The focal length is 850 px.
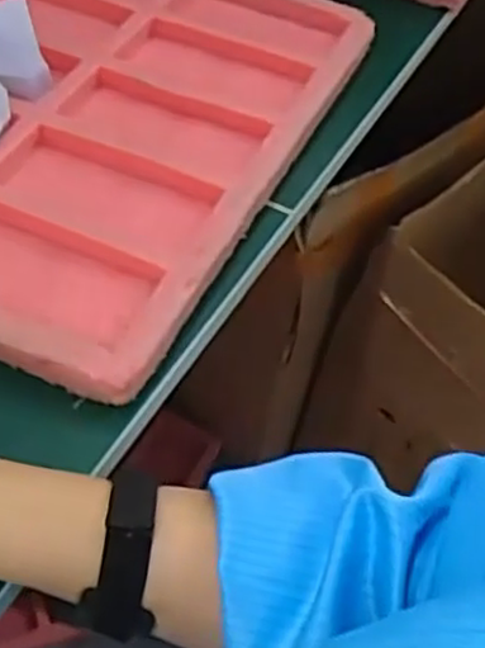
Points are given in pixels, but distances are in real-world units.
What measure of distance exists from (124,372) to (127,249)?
8.9cm

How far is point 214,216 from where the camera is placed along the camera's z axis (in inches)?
21.03

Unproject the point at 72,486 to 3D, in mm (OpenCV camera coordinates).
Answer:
(-81, 77, 399)

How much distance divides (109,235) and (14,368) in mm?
100

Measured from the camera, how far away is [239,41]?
0.654 m

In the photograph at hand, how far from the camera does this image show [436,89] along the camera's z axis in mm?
1293

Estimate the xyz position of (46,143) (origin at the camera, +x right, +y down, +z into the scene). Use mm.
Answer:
(-136, -124, 575)

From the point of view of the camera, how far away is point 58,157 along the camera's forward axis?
22.56 inches

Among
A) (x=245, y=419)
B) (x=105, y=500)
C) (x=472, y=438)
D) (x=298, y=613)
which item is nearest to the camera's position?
(x=298, y=613)

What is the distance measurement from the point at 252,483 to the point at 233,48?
40.0cm

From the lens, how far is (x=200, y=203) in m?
0.552

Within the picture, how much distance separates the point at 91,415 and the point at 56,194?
0.162 metres

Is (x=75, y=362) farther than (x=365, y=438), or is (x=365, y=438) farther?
(x=365, y=438)

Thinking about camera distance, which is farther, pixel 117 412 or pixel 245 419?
pixel 245 419

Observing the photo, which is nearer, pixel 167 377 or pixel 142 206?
pixel 167 377

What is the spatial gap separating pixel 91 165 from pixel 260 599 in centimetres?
32.9

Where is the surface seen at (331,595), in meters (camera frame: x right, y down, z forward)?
(0.034, 0.107, 0.342)

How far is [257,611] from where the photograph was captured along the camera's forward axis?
0.351 meters

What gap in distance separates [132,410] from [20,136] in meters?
0.217

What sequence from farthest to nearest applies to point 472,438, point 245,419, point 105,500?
point 245,419 > point 472,438 > point 105,500

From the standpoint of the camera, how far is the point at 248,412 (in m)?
1.109

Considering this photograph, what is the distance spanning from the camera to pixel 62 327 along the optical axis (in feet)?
1.543

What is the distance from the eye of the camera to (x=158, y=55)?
653 mm
